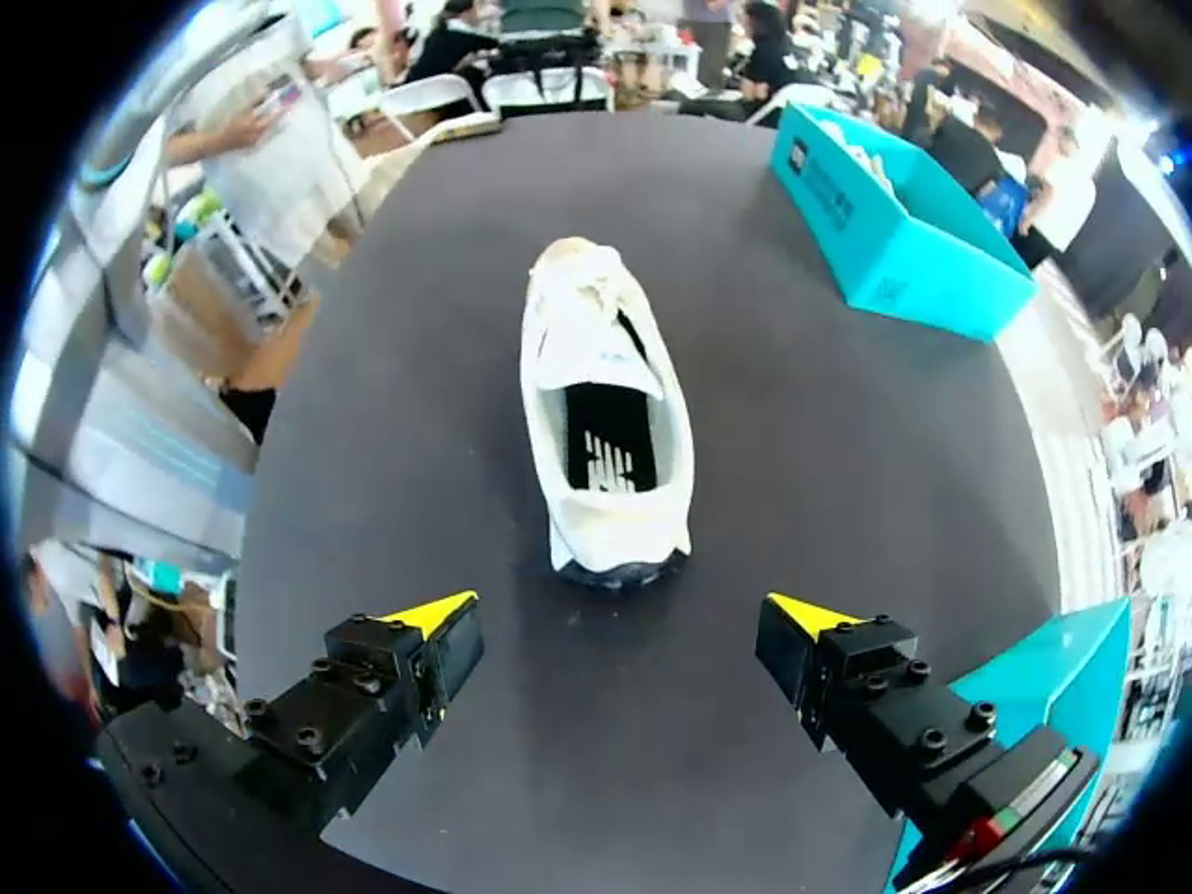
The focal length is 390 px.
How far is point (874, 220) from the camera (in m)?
0.290
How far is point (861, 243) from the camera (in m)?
0.323
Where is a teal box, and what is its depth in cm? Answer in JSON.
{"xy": [921, 256], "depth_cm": 27.6}
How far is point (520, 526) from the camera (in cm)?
27.2
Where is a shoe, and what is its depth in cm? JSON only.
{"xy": [606, 410], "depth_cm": 25.6}
